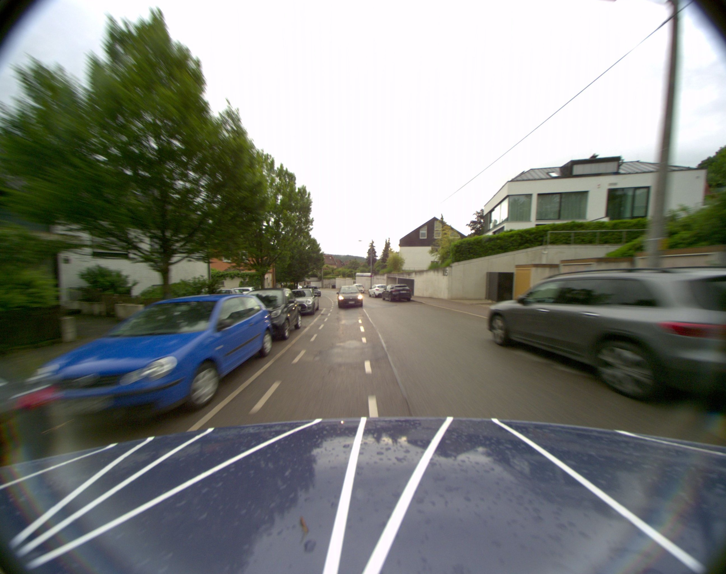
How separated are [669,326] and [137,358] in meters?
6.26

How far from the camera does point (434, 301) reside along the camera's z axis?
19.9 metres

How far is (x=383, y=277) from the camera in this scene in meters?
39.6

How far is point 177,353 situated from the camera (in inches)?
127

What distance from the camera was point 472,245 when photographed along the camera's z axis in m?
19.8

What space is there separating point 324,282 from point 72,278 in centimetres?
6524

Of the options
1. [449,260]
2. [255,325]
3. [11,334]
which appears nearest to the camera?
[255,325]

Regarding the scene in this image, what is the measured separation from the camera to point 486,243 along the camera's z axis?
19.6 meters

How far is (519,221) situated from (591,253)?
8.60 metres

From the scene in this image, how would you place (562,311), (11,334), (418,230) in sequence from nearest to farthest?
(562,311) → (11,334) → (418,230)

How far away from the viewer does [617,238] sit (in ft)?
56.8

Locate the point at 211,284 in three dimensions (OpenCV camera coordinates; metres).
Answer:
(-9.48, -0.34, 15.80)

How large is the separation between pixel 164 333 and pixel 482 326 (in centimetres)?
936

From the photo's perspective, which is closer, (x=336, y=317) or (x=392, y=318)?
(x=392, y=318)

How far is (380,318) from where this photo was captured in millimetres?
12156

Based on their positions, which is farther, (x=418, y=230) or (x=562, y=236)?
(x=418, y=230)

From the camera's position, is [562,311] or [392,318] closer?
[562,311]

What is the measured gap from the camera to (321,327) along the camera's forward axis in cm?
1025

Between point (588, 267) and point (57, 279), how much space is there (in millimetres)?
21897

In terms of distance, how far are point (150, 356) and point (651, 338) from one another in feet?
19.7

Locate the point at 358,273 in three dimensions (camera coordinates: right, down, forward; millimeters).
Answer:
(-1236, -3383, 54351)

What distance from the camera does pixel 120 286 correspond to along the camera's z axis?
35.0 ft

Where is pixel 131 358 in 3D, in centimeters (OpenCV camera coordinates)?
(-281, 83, 307)
